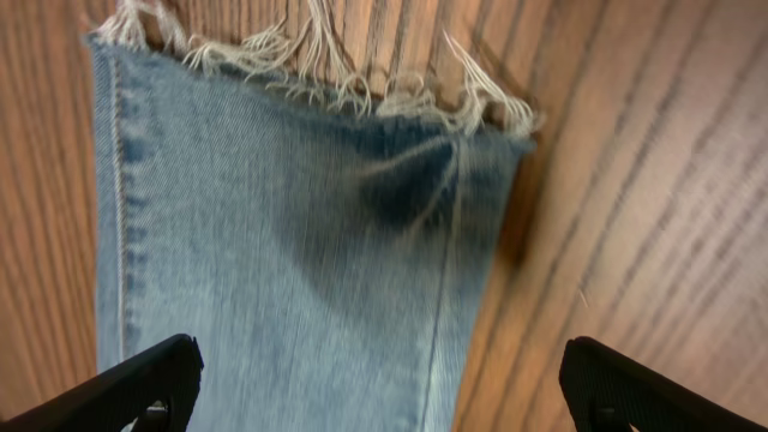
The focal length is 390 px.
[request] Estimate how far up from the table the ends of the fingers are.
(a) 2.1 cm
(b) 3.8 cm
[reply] (b)
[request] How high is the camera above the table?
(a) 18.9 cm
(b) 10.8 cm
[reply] (b)
